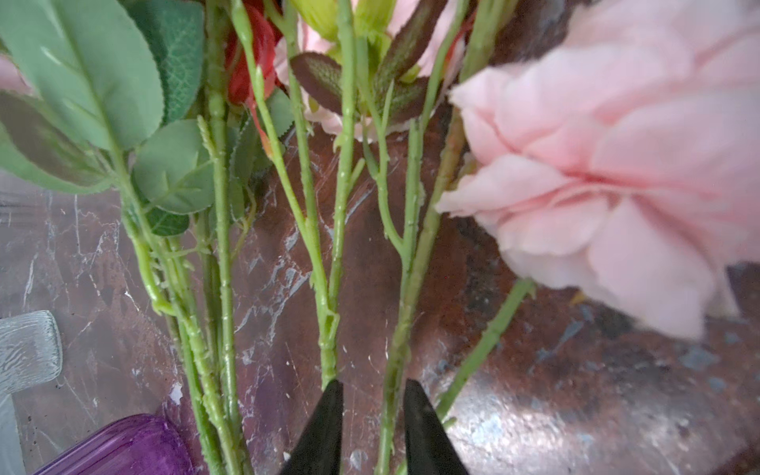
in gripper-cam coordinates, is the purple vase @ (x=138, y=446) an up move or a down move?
Down
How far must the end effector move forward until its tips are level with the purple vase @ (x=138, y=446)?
5.1 cm
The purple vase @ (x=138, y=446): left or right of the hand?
Left
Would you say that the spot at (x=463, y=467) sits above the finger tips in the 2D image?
No
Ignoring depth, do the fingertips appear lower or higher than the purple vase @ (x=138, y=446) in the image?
Higher
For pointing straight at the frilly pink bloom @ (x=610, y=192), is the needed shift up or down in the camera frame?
Up
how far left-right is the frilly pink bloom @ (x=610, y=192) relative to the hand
4.8 cm right
